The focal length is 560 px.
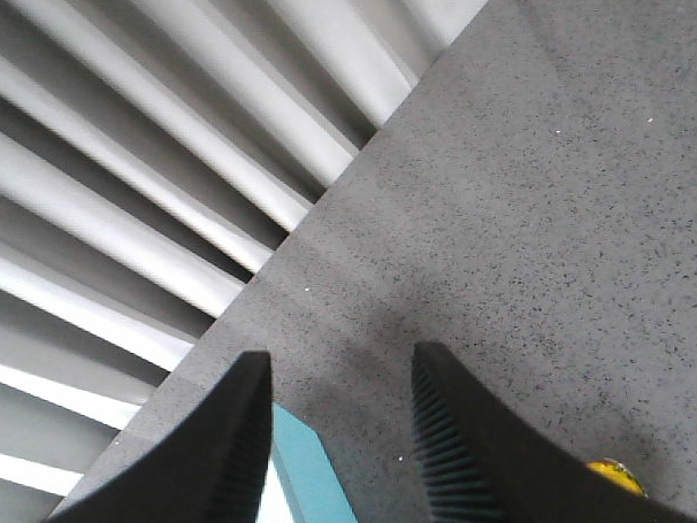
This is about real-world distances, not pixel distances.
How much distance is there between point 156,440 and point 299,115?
0.420 m

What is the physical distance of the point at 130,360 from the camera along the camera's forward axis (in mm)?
729

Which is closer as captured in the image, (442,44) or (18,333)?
(18,333)

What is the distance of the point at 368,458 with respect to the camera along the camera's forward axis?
0.484m

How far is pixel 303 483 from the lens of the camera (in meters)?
0.411

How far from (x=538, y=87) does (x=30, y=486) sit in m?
0.757

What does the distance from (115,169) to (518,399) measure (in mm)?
463

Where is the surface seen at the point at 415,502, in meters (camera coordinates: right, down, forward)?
(0.051, 0.182, 0.437)

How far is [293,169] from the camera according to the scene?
724 millimetres

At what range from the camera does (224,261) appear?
0.726m

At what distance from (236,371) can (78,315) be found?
623 mm

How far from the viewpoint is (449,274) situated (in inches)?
20.91

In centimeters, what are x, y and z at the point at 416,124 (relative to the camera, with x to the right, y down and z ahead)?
(8.4, -16.8, 68.4)

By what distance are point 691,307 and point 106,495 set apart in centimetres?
40.4

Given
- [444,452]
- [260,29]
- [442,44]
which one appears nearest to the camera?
[444,452]

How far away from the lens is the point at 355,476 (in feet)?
1.584

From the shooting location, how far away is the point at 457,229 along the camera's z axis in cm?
55.3

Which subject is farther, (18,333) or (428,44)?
(428,44)

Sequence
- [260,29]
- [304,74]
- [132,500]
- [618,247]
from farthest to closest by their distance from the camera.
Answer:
[304,74]
[260,29]
[618,247]
[132,500]

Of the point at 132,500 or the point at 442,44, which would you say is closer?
the point at 132,500

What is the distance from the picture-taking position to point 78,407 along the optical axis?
68.9cm

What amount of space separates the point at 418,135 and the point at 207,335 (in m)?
0.367

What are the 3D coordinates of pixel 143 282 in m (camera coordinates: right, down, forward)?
(-0.253, 0.025, 0.704)
